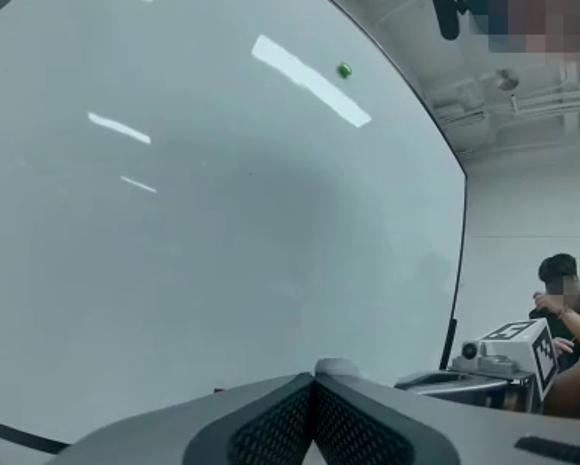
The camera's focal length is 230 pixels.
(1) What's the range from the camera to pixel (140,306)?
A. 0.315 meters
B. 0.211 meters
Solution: B
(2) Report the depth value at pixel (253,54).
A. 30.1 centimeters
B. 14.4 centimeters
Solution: A
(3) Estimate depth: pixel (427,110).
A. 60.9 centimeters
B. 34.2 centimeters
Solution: A
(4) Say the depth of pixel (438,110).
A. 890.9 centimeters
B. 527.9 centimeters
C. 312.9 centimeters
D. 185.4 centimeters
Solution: D
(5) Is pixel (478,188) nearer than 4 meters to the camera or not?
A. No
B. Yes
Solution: B
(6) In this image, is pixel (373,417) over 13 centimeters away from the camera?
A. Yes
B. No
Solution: B
